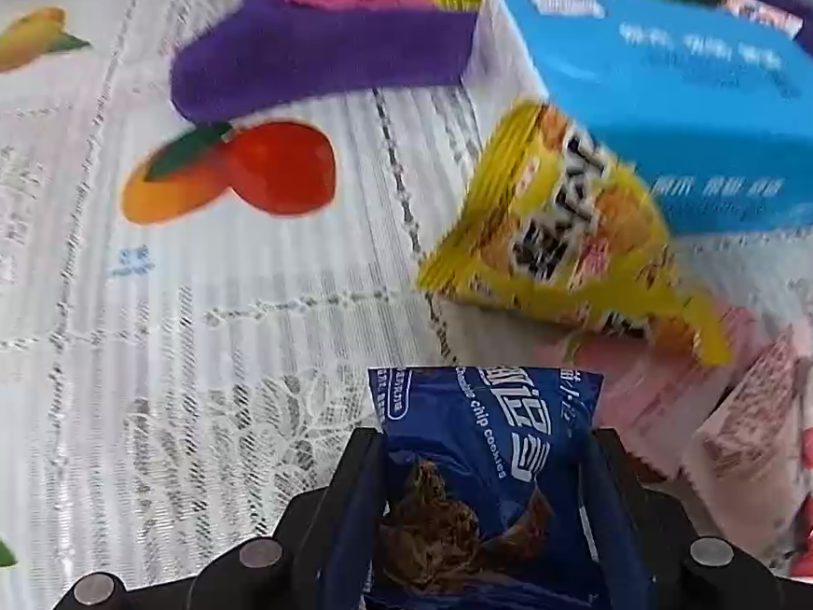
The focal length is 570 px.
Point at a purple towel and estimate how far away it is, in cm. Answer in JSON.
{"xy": [326, 52], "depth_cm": 20.7}
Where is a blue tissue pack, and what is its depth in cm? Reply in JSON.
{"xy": [681, 117], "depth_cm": 16.7}
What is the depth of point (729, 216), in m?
0.21
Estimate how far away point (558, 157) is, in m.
0.15
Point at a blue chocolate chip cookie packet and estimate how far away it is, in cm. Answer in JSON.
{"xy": [494, 491], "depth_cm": 10.4}
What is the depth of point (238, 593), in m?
0.06
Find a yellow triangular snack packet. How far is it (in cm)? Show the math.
Position in the image: (569, 248)
Endpoints: (571, 327), (615, 155)
Apparent span = √((615 - 571)² + (327 - 155)²) = 178 px
True span ≈ 4.9 cm
Depth = focal length · true span / apparent span = 570 · 4.9 / 178 = 15.7 cm
